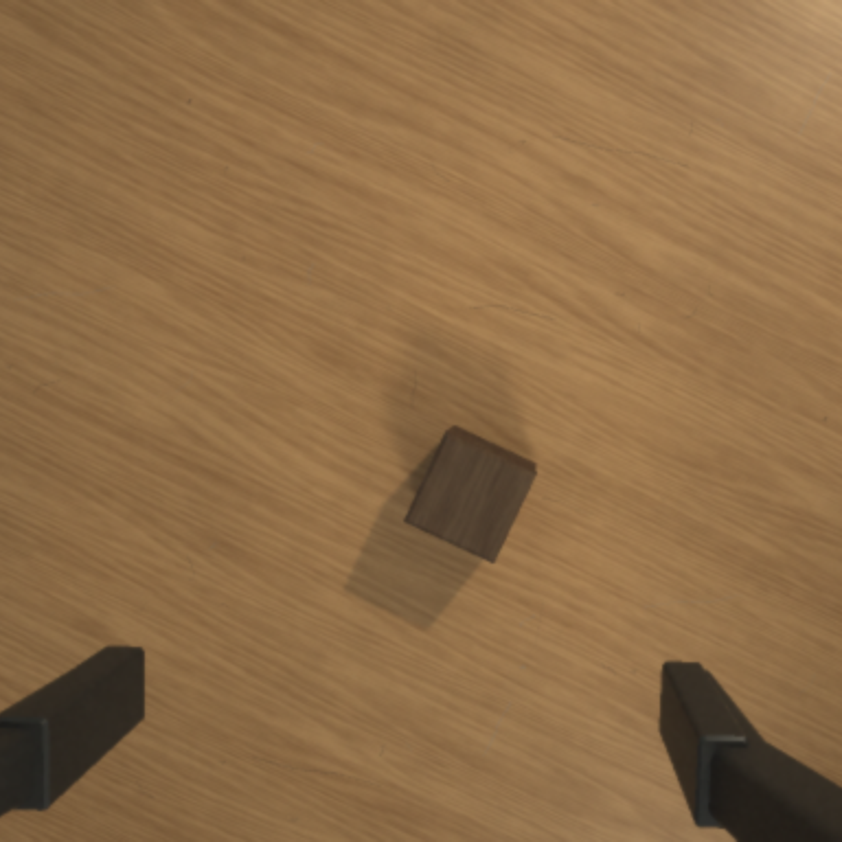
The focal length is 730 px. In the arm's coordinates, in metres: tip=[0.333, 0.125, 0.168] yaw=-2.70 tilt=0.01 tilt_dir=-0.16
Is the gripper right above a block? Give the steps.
Block: pixel (472, 494)
Spot straight below the gripper: (464, 535)
Offset right in the picture ≈ 0.005 m
Offset up in the picture ≈ 0.021 m
Picture right, in the arm's axes = (cos(yaw), sin(yaw)) = (cos(-2.70), sin(-2.70)) = (-0.904, -0.427)
Picture up, in the arm's axes = (-sin(yaw), cos(yaw)) = (0.427, -0.904)
Move = offset right × picture right + offset up × picture up = 0.005 × (-0.904, -0.427) + 0.021 × (0.427, -0.904) = (0.004, -0.021) m
Goal = tip + move = (0.333, 0.125) + (0.004, -0.021) = (0.337, 0.104) m
Length of the move = √(0.004² + (-0.021)²) = 0.021 m
Lined up (within 0.02 m)? 0.021 ≥ 0.02, so no
